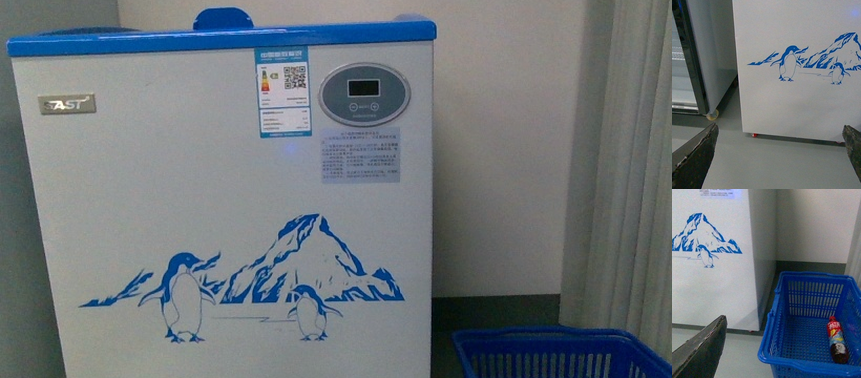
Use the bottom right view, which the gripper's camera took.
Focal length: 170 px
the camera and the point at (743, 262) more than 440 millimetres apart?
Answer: yes
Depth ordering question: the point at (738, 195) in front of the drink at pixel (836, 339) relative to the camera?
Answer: yes
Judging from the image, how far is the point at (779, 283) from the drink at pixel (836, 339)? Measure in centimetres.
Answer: Straight line: 32.4 centimetres.
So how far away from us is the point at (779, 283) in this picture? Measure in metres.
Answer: Roughly 0.701 metres.
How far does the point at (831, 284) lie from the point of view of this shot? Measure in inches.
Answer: Maybe 29.0 inches.
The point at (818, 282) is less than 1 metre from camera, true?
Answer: yes
